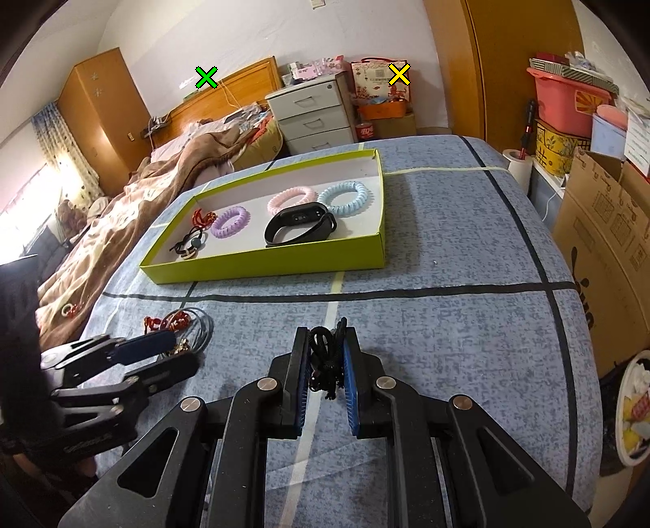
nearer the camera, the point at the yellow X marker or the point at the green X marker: The point at the yellow X marker.
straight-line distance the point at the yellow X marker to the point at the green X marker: 57.1 in.
